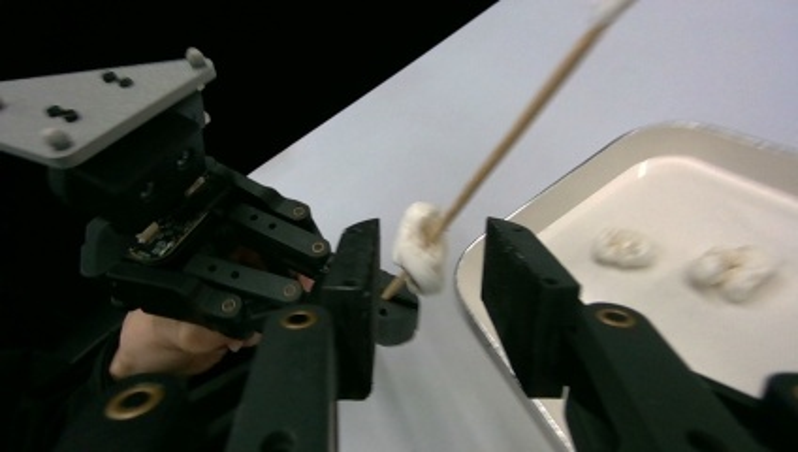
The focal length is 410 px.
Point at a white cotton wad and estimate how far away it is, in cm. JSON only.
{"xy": [420, 257], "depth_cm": 9.8}
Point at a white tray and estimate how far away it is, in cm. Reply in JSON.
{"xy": [691, 183], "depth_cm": 20.4}
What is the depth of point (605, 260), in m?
0.196
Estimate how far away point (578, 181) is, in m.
0.227
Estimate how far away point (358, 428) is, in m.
0.204
